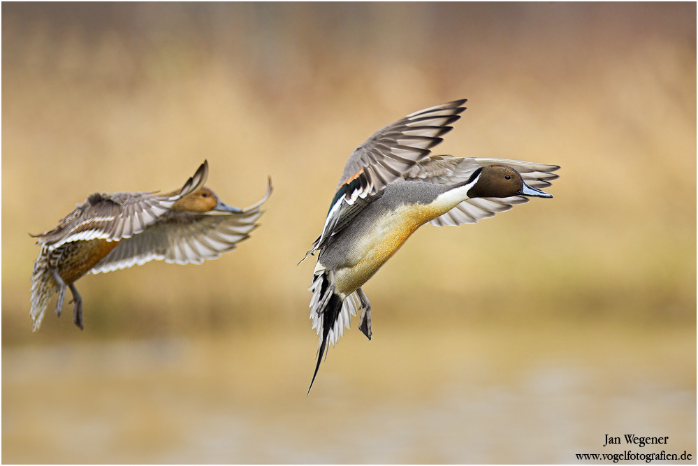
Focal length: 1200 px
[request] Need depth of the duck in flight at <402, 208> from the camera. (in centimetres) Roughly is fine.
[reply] Close to 234 cm.
